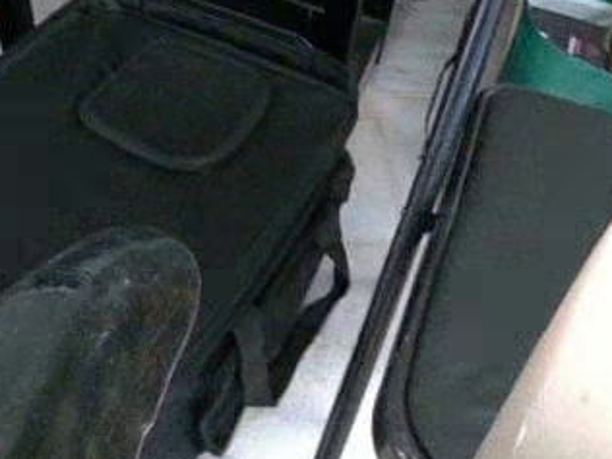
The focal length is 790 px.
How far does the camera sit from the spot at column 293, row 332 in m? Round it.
0.88 m.
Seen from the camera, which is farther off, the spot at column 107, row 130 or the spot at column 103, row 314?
The spot at column 107, row 130.
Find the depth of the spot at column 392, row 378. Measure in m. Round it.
0.44 m.
